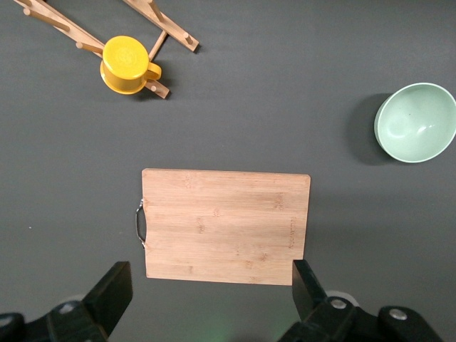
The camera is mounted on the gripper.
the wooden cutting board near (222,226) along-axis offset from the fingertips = 16 in
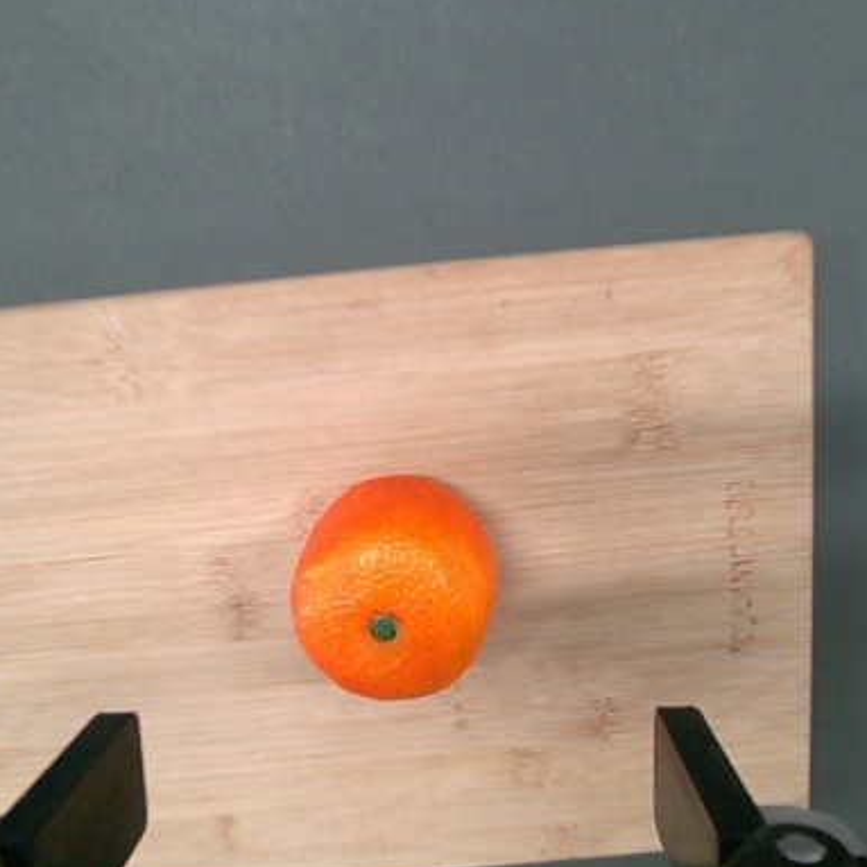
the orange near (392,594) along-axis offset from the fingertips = 4 in
